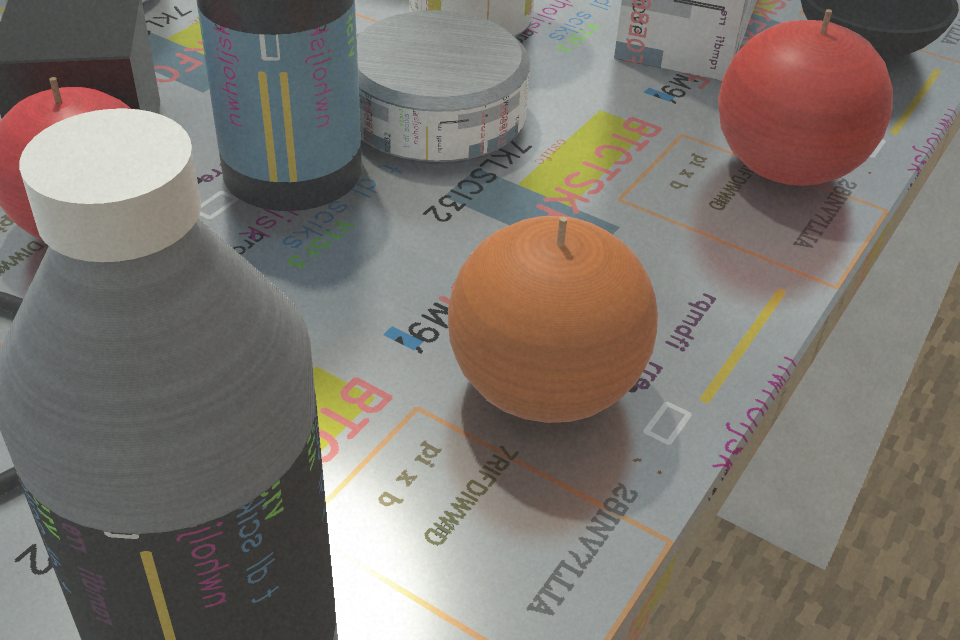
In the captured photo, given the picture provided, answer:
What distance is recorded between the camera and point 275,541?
9.65 inches

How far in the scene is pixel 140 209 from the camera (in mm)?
193

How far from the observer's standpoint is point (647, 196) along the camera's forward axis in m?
0.485

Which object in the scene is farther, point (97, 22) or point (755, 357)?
point (97, 22)

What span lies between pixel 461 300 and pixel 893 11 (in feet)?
1.223

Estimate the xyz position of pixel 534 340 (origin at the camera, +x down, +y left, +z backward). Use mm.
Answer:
(6, -17, -343)

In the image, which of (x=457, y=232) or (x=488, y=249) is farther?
(x=457, y=232)

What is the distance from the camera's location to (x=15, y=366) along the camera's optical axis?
217mm

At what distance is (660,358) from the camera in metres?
0.412

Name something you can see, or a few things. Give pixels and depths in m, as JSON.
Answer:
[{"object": "bottle", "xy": [161, 402], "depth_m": 0.210}, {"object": "can", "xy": [440, 86], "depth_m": 0.479}]

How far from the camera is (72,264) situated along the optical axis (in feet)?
0.668

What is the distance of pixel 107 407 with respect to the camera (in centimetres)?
20.9

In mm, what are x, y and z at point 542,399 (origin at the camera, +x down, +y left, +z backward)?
(25, -20, -353)

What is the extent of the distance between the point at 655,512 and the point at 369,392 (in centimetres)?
10.9

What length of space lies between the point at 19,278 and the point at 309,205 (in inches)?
4.64

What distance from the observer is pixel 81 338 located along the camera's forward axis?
206 millimetres

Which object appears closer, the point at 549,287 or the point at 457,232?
the point at 549,287

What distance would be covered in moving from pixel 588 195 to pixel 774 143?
3.19 inches
